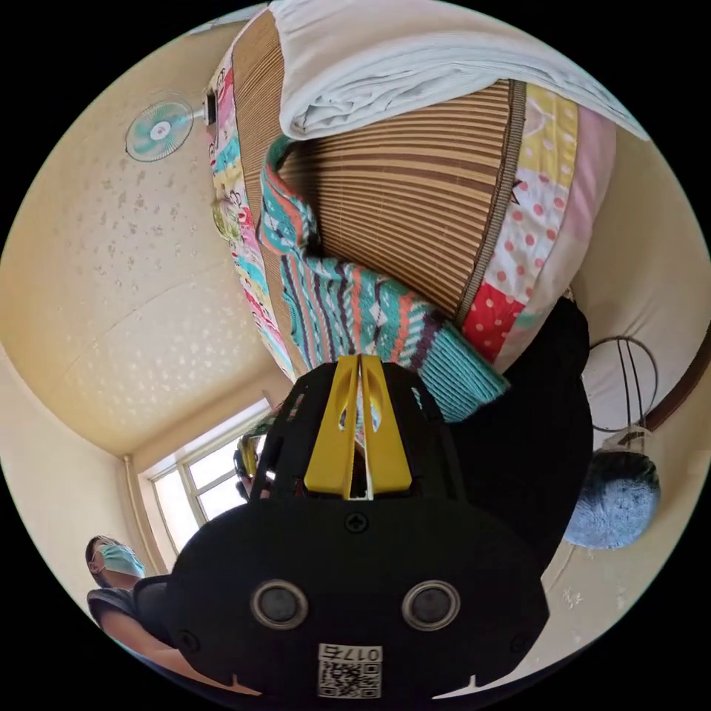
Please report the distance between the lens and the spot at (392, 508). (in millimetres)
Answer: 47 mm.
